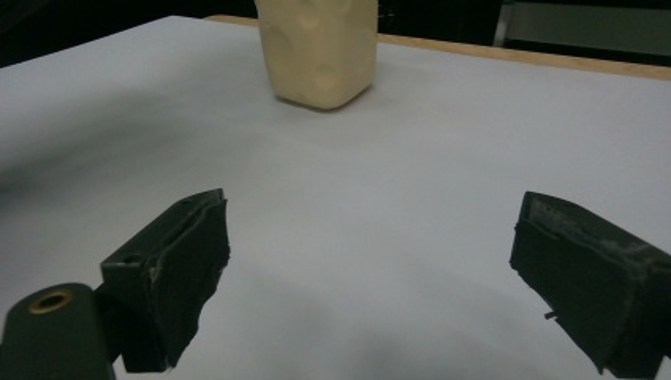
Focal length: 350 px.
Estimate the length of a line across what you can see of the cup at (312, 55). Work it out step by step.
Actual size: about 9.9 cm
Edges: (263, 55), (375, 55)
Size in the image = 375 - 263 = 112 px
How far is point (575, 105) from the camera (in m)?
0.290
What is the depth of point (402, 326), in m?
0.152
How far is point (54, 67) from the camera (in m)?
0.446
